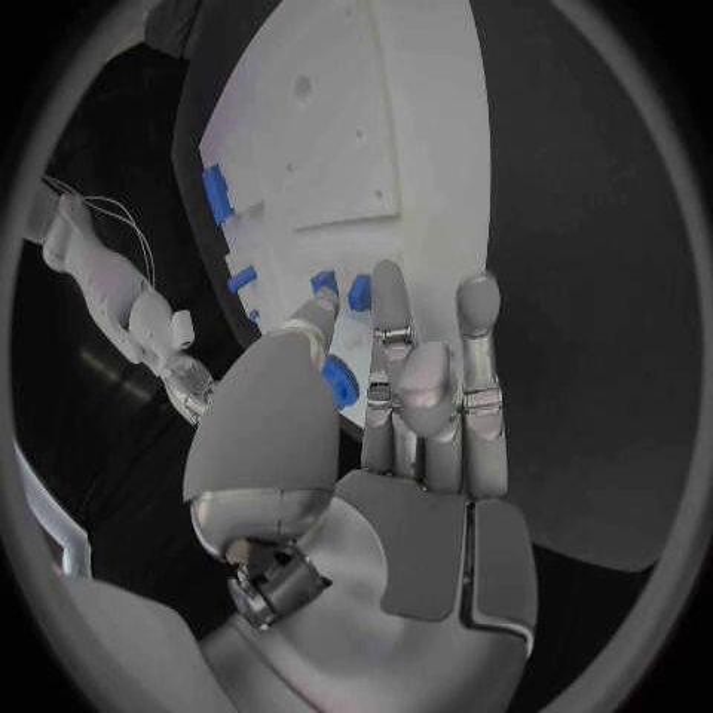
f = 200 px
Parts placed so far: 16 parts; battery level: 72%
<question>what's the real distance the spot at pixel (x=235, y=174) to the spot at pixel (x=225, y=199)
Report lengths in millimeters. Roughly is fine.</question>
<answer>39 mm</answer>
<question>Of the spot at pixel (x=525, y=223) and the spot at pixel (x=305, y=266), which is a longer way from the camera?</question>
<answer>the spot at pixel (x=305, y=266)</answer>
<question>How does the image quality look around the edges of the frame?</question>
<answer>The edges are dark and curved, as if seen through a round wide-angle lens.</answer>
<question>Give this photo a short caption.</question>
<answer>Robot hand reaching over a white panel</answer>
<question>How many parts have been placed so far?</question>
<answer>16 parts</answer>
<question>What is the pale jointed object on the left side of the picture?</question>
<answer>Another robot hand or arm</answer>
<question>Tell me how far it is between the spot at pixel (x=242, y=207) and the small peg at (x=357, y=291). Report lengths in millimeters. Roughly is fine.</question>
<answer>175 mm</answer>
